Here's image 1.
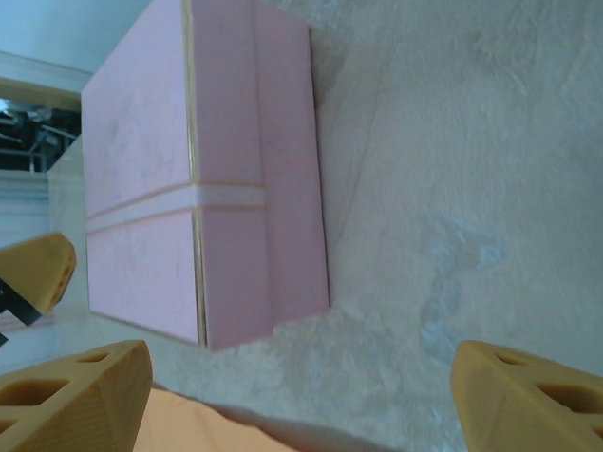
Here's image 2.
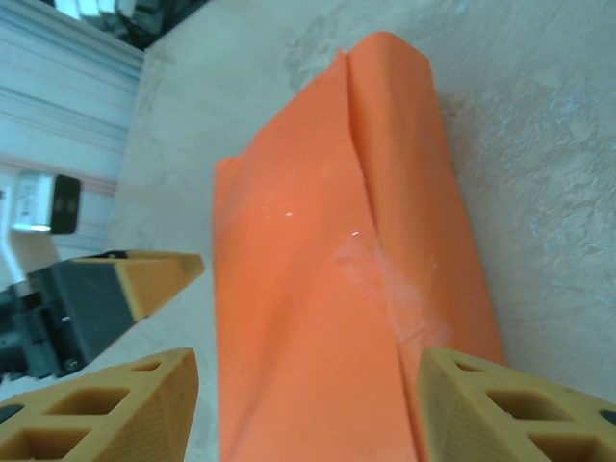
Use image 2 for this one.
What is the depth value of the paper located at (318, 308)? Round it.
18 cm
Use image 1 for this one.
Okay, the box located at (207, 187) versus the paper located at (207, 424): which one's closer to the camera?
the box
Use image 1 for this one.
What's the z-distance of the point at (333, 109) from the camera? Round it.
18 cm
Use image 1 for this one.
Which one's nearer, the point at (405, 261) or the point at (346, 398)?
the point at (405, 261)
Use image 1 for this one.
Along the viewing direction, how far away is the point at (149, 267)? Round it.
17 cm
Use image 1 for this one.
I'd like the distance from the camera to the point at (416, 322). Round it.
15 cm
